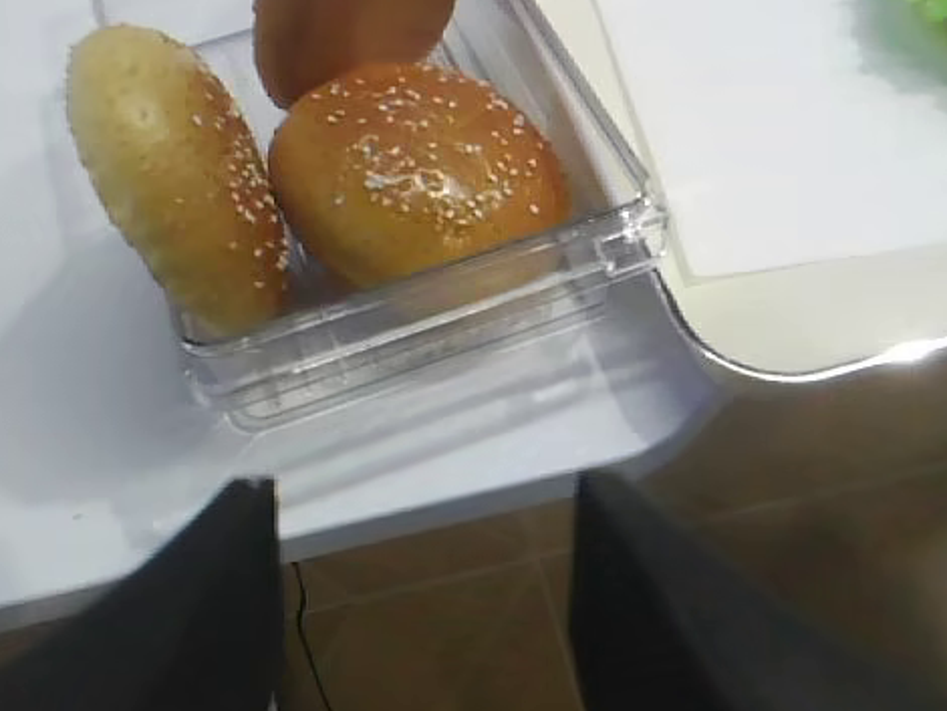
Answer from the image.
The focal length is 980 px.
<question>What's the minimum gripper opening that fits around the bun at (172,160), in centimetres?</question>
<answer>Around 4.3 cm, I'd say.</answer>
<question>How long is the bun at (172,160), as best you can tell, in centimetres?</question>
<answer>Probably 8.3 cm.</answer>
